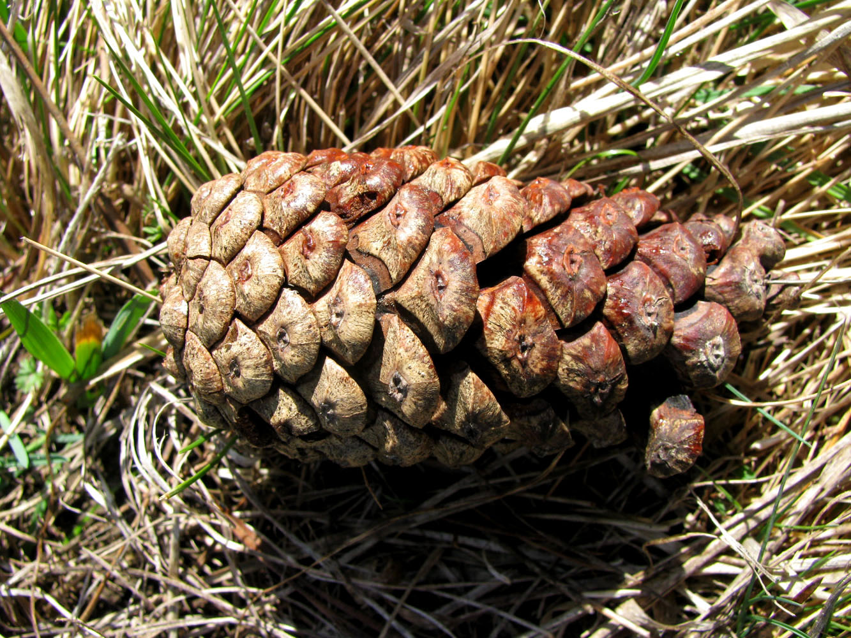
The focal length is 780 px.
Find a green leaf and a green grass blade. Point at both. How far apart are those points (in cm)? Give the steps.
Green leaf: at (201, 471), depth ≈ 15.5 cm
Green grass blade: at (158, 130), depth ≈ 15.9 cm
Difference across the image ≈ 6.9 cm
Depth difference = 15.9 - 15.5 = 0.4 cm
Straight-line distance = √(difference across the image² + depth difference²) = √(6.9² + 0.4²) = 6.9 cm
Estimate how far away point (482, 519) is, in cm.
16.9
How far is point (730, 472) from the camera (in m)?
0.166
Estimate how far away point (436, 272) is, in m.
0.122
